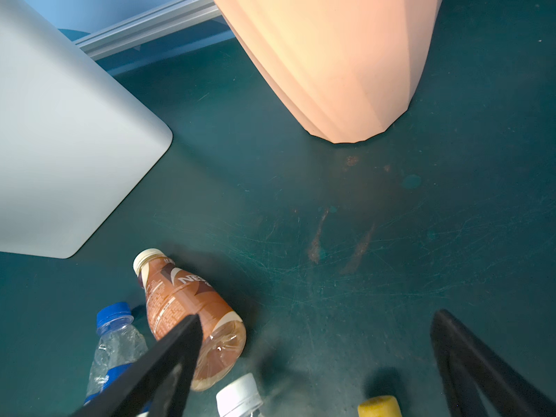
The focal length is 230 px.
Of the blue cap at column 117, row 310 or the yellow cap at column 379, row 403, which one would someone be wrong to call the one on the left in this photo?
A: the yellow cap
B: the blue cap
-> A
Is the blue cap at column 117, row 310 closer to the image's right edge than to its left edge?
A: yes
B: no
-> B
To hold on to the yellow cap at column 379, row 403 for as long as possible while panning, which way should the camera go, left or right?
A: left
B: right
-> B
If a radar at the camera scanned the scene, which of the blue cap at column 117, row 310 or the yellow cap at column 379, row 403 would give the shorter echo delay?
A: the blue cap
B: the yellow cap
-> B
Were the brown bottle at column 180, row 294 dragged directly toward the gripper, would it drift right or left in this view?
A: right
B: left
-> A
